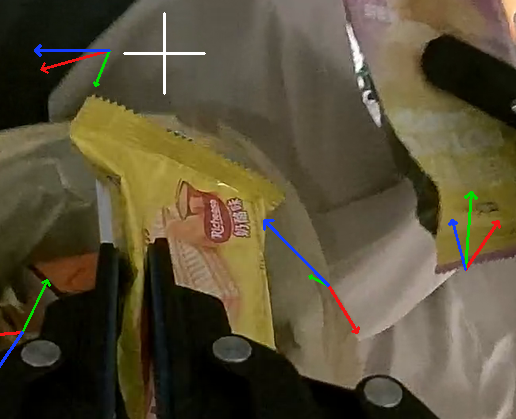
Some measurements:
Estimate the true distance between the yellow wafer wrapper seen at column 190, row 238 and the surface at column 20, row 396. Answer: Around 7.7 cm, point to point.
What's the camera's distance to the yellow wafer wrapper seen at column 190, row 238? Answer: That's 13.8 cm.
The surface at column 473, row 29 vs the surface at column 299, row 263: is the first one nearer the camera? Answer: Yes
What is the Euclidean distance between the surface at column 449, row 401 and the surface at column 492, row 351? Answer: Somewhere around 10.9 cm.
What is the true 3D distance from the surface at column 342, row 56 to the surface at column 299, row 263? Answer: About 12.6 cm, straight-line.
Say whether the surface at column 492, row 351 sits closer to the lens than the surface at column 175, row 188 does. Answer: No
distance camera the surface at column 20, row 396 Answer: Roughly 6.5 cm.
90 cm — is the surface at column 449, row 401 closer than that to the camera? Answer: Yes
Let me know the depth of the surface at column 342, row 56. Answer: Approximately 28.8 cm.
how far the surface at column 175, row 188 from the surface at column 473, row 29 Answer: I'd say 11.4 cm.
